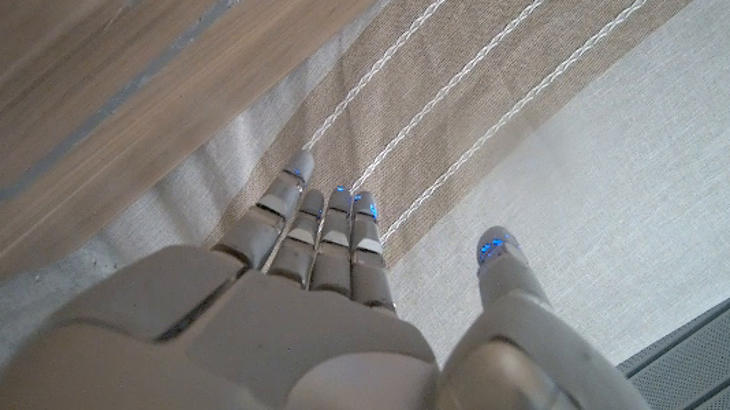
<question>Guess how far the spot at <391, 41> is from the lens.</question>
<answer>51.5 cm</answer>
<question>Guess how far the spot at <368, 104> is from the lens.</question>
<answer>52.7 cm</answer>
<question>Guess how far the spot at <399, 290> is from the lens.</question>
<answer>58.2 cm</answer>
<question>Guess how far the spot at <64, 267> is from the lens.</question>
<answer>53.0 cm</answer>
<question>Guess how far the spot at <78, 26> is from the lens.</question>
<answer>20.5 cm</answer>
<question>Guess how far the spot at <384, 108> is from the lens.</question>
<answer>53.0 cm</answer>
